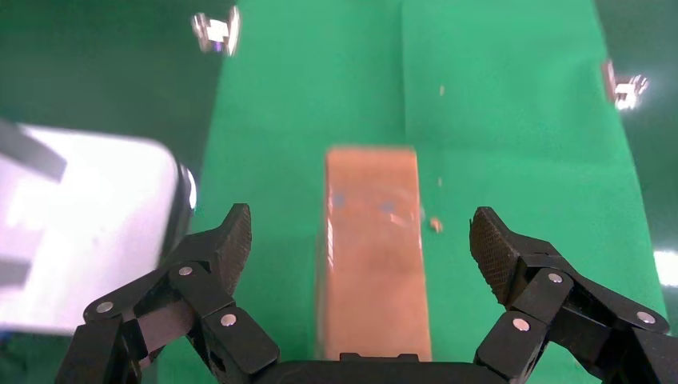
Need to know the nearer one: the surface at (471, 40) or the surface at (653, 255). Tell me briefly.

The surface at (653, 255).

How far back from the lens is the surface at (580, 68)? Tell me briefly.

Roughly 54.0 centimetres from the viewpoint.

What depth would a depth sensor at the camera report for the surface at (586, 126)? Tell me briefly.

Looks like 50.3 centimetres.

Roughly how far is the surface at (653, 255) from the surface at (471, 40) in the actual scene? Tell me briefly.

Estimated: 39.5 centimetres.

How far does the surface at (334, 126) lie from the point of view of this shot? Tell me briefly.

Roughly 49.1 centimetres.

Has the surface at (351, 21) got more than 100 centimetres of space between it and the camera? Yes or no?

No

